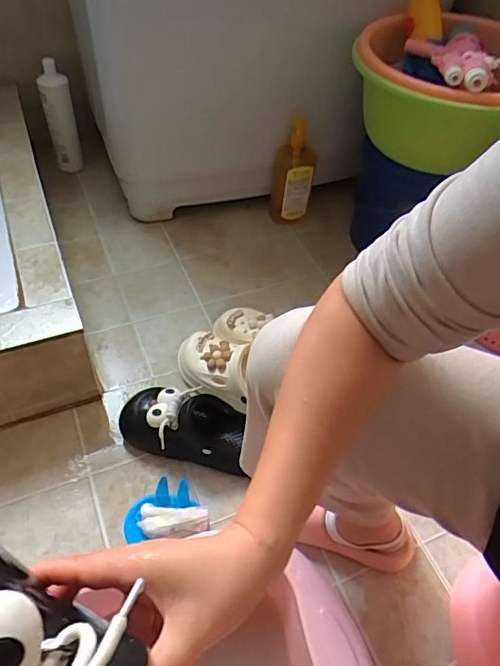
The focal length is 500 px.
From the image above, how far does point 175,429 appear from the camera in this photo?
79.4 centimetres

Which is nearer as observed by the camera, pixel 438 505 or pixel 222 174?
pixel 438 505

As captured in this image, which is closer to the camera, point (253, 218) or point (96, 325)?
point (96, 325)

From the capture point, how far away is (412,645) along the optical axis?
687mm

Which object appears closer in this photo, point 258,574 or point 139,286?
point 258,574

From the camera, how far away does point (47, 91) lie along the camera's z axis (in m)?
1.242

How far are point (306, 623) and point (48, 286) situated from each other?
0.635m

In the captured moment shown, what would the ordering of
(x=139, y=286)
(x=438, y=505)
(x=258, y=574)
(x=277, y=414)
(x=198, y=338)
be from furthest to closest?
(x=139, y=286) > (x=198, y=338) > (x=438, y=505) > (x=277, y=414) > (x=258, y=574)

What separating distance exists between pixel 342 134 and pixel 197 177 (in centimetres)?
32.9

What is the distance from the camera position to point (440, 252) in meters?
0.304

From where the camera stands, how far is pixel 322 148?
3.541ft

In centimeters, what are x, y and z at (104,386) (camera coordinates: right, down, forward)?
(-27.2, 9.9, 93.2)

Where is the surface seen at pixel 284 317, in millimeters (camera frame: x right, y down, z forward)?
(33, -14, 475)

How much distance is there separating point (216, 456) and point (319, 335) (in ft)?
1.559

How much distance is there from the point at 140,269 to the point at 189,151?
0.282 meters

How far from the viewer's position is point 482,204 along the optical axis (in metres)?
0.276

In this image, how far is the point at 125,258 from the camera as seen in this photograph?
1.140 meters

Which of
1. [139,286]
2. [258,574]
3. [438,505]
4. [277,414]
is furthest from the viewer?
[139,286]

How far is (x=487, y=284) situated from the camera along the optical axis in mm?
293

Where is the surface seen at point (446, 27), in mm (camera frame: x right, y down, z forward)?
(365, -565, 924)

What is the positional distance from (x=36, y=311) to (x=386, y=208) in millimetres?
728

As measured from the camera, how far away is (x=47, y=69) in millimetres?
1204

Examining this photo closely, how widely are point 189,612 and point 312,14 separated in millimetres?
860
